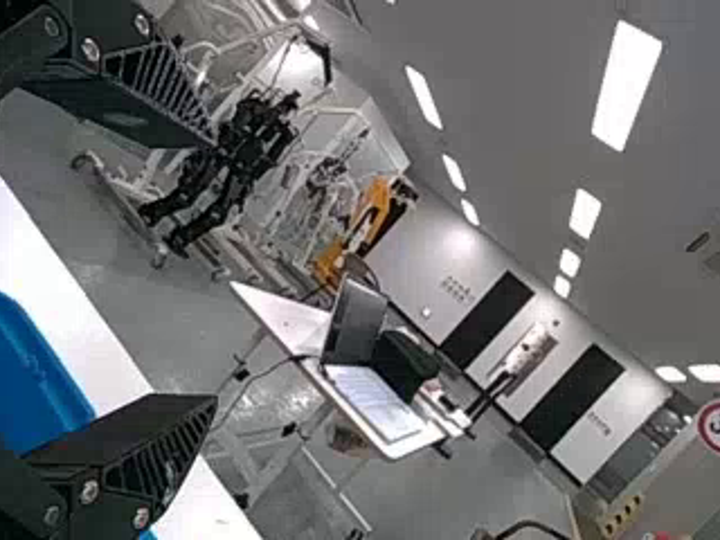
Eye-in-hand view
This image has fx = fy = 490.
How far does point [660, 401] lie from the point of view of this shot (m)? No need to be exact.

Roughly 8.35 m.

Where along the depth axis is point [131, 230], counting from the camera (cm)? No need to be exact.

Roughly 331 cm.

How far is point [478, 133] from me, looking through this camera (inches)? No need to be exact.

Roughly 219 in.

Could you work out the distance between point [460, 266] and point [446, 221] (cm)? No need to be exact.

Roughly 86 cm.

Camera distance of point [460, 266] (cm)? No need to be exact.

Roughly 876 cm.

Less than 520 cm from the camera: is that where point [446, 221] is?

No.

